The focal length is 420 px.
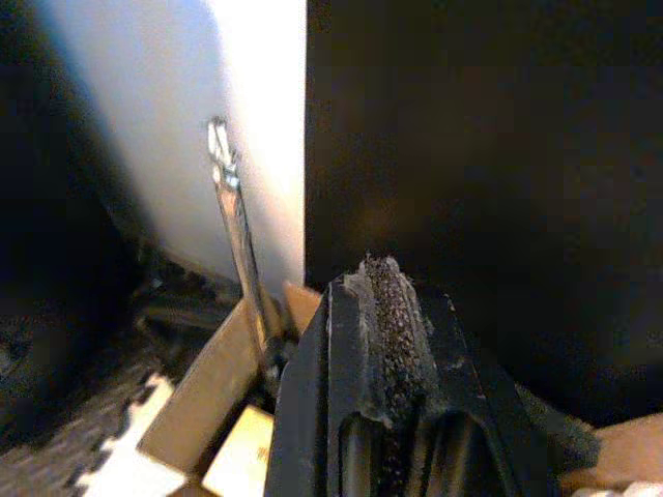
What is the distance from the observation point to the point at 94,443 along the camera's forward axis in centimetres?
65.4

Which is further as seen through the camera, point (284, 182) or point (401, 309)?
point (284, 182)

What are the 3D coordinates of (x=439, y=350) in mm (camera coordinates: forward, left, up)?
(73, -19, -19)

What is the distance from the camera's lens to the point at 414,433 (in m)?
0.064

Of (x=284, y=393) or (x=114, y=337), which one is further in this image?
(x=114, y=337)

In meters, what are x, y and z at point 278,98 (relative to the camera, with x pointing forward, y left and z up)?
(0.391, 0.050, 0.135)

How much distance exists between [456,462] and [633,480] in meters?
0.358

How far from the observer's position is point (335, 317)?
0.258ft

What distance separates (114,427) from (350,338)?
0.750m

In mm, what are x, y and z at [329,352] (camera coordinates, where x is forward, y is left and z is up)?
(73, 0, -19)

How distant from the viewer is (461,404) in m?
0.064

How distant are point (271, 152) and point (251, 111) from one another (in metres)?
0.048

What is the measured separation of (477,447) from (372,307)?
2.9 cm

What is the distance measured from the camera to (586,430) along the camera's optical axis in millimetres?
320

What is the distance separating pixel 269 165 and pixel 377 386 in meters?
0.420

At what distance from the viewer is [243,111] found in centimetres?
42.5

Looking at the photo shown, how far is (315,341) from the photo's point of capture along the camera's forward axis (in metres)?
0.078

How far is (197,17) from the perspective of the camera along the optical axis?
1.208 feet

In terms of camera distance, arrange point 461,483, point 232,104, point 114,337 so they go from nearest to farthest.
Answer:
point 461,483 < point 232,104 < point 114,337

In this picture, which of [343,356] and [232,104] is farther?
[232,104]

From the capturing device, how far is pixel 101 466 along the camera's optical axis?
63.6 centimetres

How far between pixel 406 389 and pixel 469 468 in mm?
14

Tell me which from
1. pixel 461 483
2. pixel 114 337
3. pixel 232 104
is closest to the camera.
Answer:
pixel 461 483
